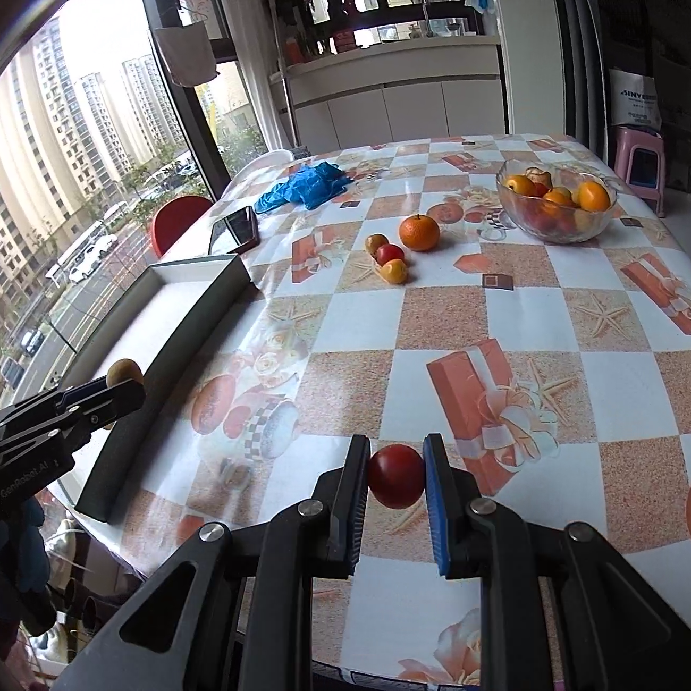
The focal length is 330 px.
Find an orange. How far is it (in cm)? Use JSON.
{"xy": [418, 231], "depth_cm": 27.5}
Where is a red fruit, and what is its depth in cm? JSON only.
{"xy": [395, 469], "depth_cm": 10.3}
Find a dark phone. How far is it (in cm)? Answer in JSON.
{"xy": [235, 234], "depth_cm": 40.1}
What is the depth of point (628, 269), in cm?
23.5
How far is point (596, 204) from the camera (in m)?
0.24
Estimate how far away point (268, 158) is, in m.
1.17
